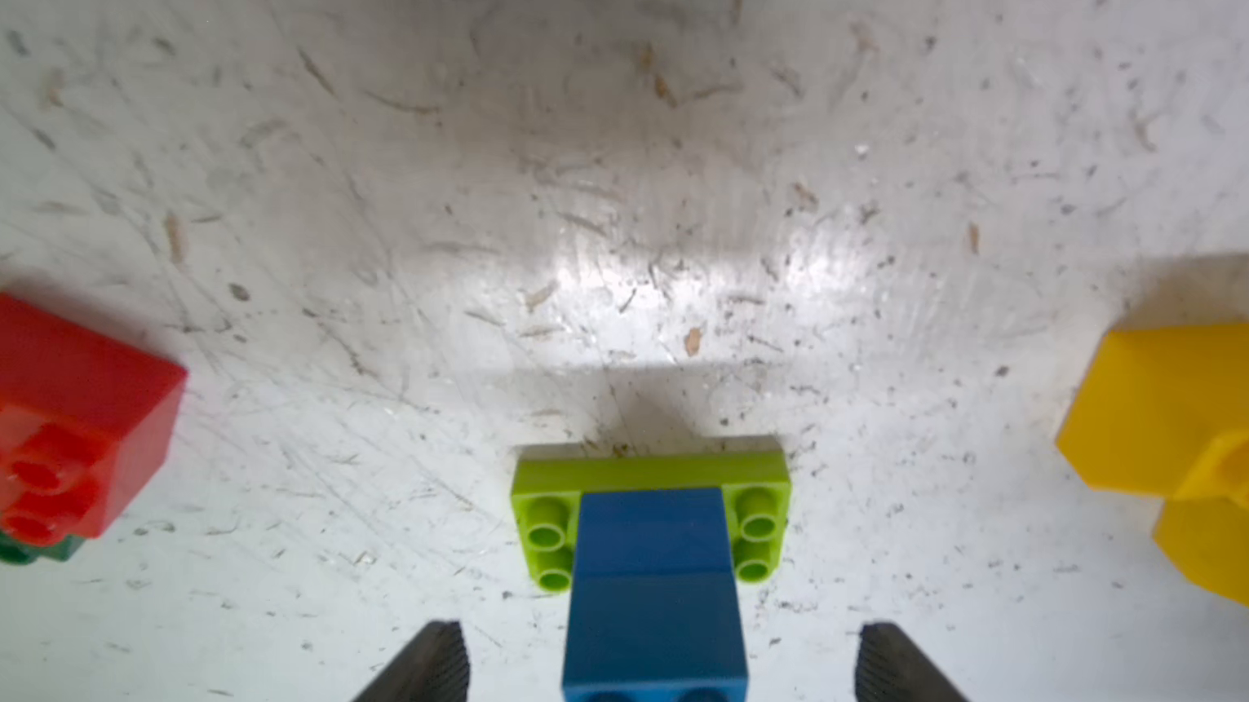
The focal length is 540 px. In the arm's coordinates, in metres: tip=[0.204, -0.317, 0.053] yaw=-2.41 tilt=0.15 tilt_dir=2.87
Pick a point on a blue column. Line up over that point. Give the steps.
Blue column: at (655, 599)
Going straight down, the gripper lands at: (661, 650)
Offset right in the picture ≈ 0.000 m
Offset up in the picture ≈ 0.003 m
Picture right, in the arm's axes = (cos(yaw), sin(yaw)) = (cos(-2.41), sin(-2.41)) = (-0.744, -0.668)
Picture up, in the arm's axes = (-sin(yaw), cos(yaw)) = (0.668, -0.744)
Move = offset right × picture right + offset up × picture up = 0.000 × (-0.744, -0.668) + 0.003 × (0.668, -0.744) = (0.002, -0.002) m
Target = tip + move = (0.204, -0.317) + (0.002, -0.002) = (0.206, -0.319) m
Distance to move = √(0.002² + (-0.002)²) = 0.003 m
Lined up already (within 0.02 m)? 0.003 < 0.02, so yes
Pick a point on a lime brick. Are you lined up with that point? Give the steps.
Lime brick: at (758, 524)
Going straight down, the gripper lands at: (661, 650)
Offset right in the picture ≈ 0.025 m
Offset up in the picture ≈ -0.008 m (as if seen from straight overhead; perspective puts the point's pixel above the landing spot)
Picture right, in the arm's axes = (cos(yaw), sin(yaw)) = (cos(-2.41), sin(-2.41)) = (-0.744, -0.668)
Picture up, in the arm's axes = (-sin(yaw), cos(yaw)) = (0.668, -0.744)
Move = offset right × picture right + offset up × picture up = 0.025 × (-0.744, -0.668) + (-0.008) × (0.668, -0.744) = (-0.024, -0.011) m
Target = tip + move = (0.204, -0.317) + (-0.024, -0.011) = (0.180, -0.328) m
Distance to move = √((-0.024)² + (-0.011)²) = 0.026 m
Lined up (within 0.02 m)? 0.026 ≥ 0.02, so no
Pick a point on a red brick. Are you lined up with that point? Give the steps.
Red brick: at (33, 395)
Going straight down, the gripper lands at: (661, 650)
Offset right in the picture ≈ -0.103 m
Offset up in the picture ≈ 0.038 m
Picture right, in the arm's axes = (cos(yaw), sin(yaw)) = (cos(-2.41), sin(-2.41)) = (-0.744, -0.668)
Picture up, in the arm's axes = (-sin(yaw), cos(yaw)) = (0.668, -0.744)
Move = offset right × picture right + offset up × picture up = -0.103 × (-0.744, -0.668) + 0.038 × (0.668, -0.744) = (0.102, 0.041) m
Target = tip + move = (0.204, -0.317) + (0.102, 0.041) = (0.306, -0.276) m
Distance to move = √(0.102² + 0.041²) = 0.110 m
Lined up (within 0.02 m)? 0.110 ≥ 0.02, so no
